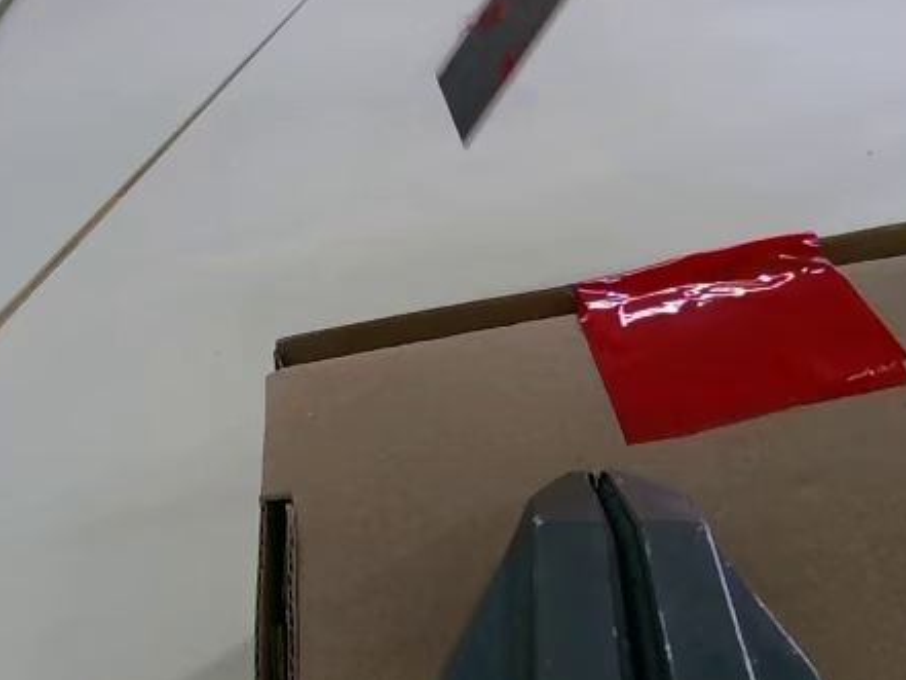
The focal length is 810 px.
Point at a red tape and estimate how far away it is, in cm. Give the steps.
Pixel: (713, 337)
Opposite edges: (599, 366), (865, 304)
Size in the image = √((865 - 599)² + (366 - 304)²) = 273 px
Actual size ≈ 4.3 cm
Depth = focal length × actual size / size in the image = 810 × 4.3 / 273 = 12.8 cm
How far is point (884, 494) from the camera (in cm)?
10.3
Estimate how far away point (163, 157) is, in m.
0.31
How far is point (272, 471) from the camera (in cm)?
11.2
